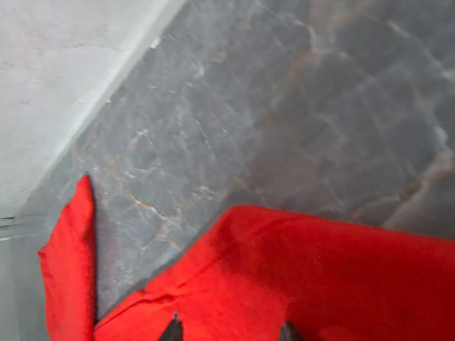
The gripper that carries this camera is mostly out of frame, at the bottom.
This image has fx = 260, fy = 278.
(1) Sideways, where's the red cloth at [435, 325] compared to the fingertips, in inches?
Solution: right by 2.1
